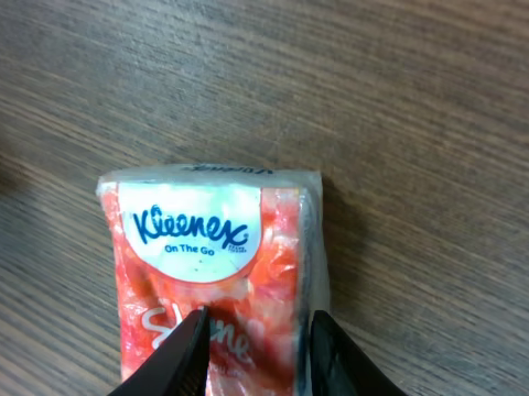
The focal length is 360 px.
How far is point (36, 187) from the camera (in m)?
0.128
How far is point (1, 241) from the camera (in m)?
0.138
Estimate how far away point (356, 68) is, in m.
0.091
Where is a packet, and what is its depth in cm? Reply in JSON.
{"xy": [215, 224], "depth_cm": 8.3}
